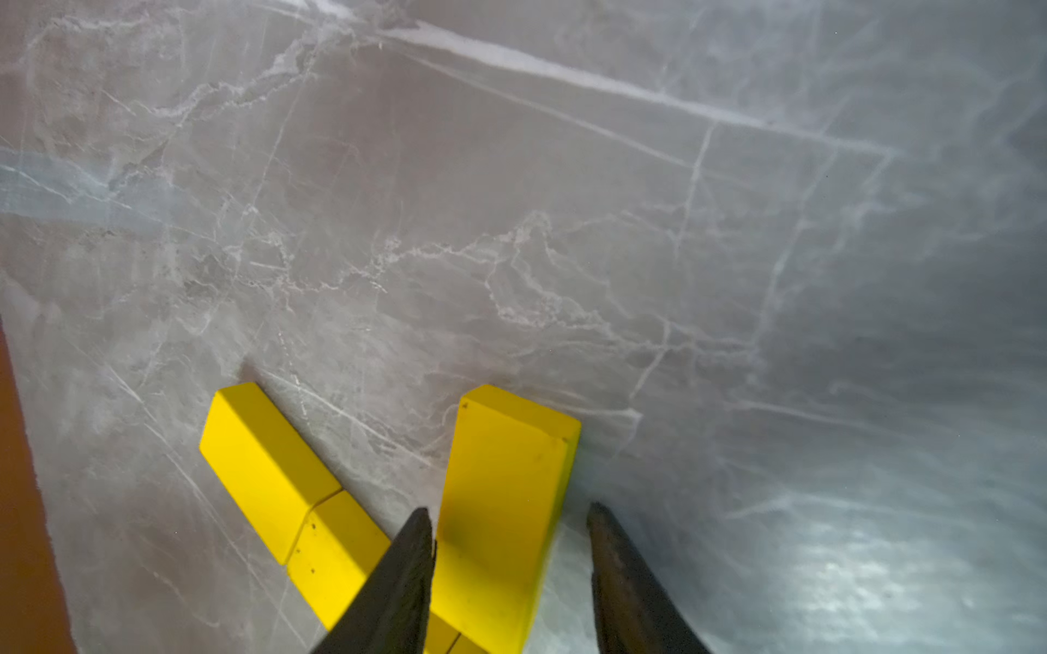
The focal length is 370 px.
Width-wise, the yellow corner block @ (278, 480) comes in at 3.5 centimetres.
